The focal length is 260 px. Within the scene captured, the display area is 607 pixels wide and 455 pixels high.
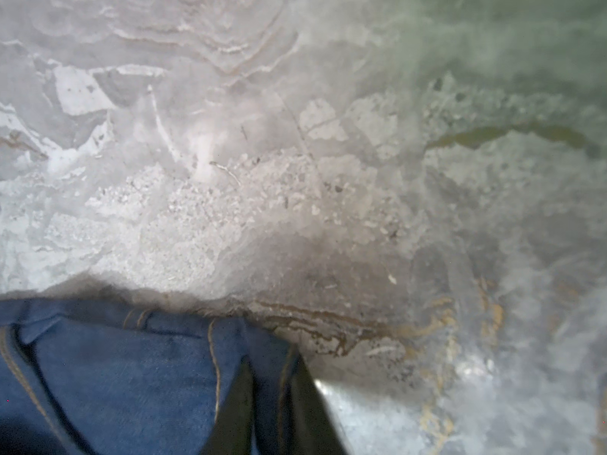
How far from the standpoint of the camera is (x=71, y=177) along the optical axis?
11.0cm

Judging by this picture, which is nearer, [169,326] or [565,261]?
[565,261]

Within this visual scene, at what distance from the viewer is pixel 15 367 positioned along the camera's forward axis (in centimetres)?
11.3

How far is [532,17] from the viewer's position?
74 mm

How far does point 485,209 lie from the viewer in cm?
8.2

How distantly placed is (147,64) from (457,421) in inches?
6.53

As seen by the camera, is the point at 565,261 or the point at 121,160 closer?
the point at 565,261

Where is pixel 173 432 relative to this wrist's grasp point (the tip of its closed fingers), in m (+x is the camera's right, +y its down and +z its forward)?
(-0.044, 0.033, 0.009)

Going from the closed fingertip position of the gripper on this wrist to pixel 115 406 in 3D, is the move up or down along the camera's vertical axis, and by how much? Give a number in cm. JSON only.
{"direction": "down", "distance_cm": 2.7}

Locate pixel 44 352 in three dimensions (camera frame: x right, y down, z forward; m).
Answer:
(-0.129, 0.058, 0.112)

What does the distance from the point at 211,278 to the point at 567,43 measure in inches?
4.96

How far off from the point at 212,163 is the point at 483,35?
0.091 metres

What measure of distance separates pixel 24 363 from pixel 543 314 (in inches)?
8.47

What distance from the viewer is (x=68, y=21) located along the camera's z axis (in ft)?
0.324

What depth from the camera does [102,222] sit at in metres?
0.109

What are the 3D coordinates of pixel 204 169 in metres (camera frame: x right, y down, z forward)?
(-0.040, -0.021, 0.096)

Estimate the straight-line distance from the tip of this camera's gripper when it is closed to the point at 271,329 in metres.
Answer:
0.013

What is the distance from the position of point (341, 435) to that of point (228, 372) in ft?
0.158

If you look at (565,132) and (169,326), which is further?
(169,326)

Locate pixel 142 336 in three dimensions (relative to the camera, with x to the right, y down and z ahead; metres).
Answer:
(-0.069, 0.043, 0.101)

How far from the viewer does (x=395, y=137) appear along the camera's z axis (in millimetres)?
83

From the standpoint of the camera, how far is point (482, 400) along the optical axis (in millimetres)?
89

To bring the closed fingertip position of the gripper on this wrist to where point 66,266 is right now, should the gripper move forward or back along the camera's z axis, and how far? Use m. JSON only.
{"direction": "forward", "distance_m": 0.023}

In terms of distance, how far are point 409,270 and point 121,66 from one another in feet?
0.440

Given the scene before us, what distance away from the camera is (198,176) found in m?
0.097
